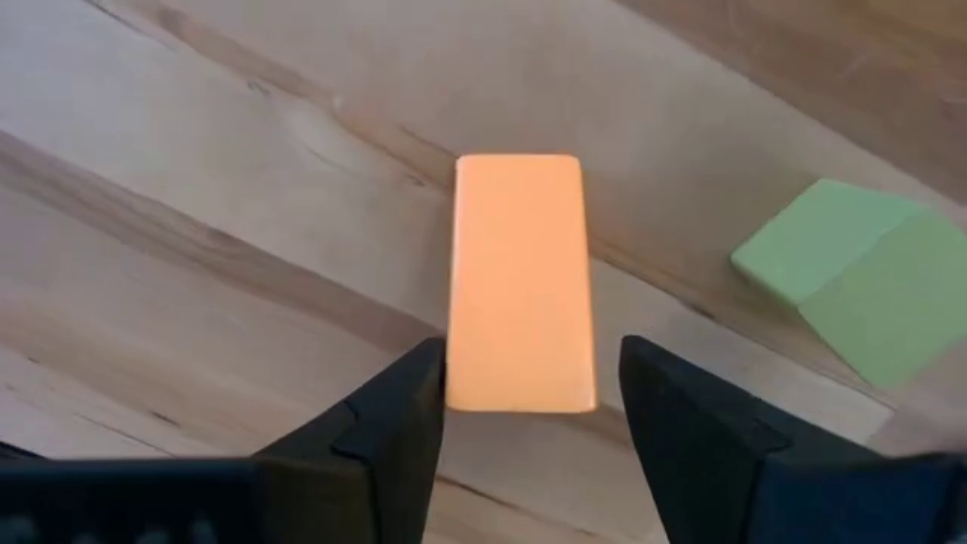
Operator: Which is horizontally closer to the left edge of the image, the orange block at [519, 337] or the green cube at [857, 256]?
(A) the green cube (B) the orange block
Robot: (B) the orange block
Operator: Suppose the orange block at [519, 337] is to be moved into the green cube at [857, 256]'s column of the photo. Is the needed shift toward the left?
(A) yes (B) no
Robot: (B) no
